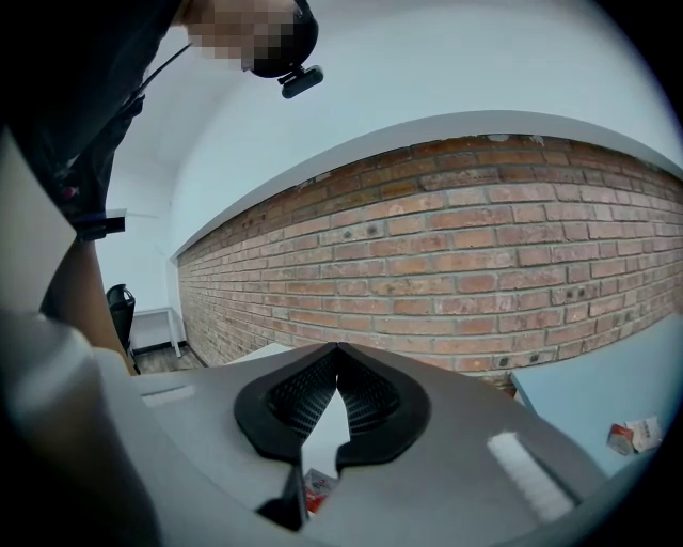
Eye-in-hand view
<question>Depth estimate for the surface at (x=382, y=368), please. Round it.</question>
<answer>approx. 8 cm</answer>
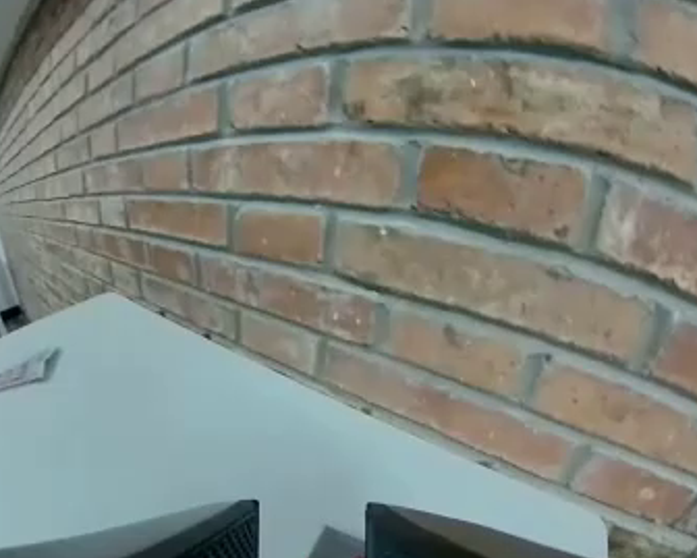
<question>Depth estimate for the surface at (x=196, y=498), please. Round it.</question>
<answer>approx. 17 cm</answer>
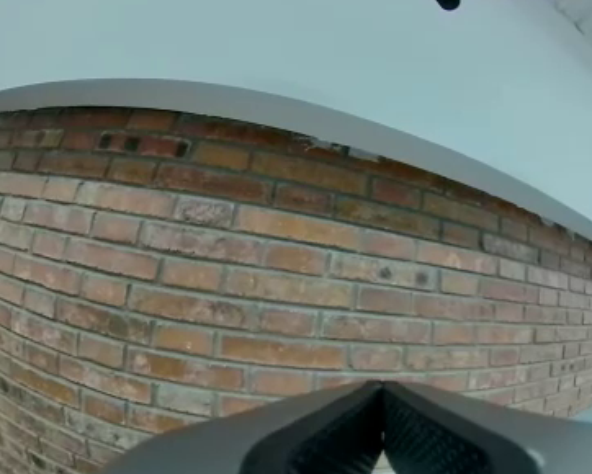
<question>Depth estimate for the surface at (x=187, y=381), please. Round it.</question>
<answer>approx. 41 cm</answer>
